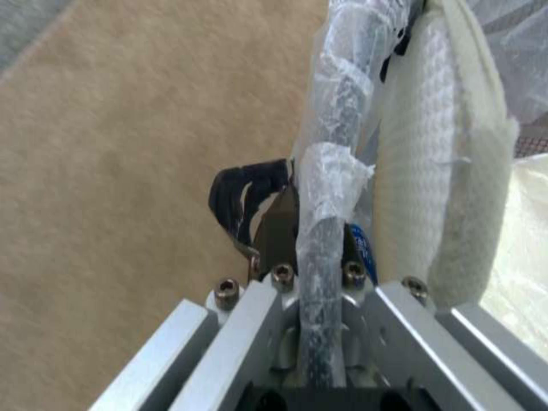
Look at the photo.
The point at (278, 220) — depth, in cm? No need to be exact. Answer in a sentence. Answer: The z-distance from the camera to the point at (278, 220) is 12cm.
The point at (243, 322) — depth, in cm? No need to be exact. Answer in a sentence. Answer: The z-distance from the camera to the point at (243, 322) is 7cm.
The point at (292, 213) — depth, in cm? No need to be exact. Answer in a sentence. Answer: The z-distance from the camera to the point at (292, 213) is 12cm.
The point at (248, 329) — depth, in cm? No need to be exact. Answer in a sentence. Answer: The z-distance from the camera to the point at (248, 329) is 7cm.
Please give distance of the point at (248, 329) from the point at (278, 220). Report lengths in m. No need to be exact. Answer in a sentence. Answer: distance from the point at (248, 329) to the point at (278, 220) is roughly 0.05m
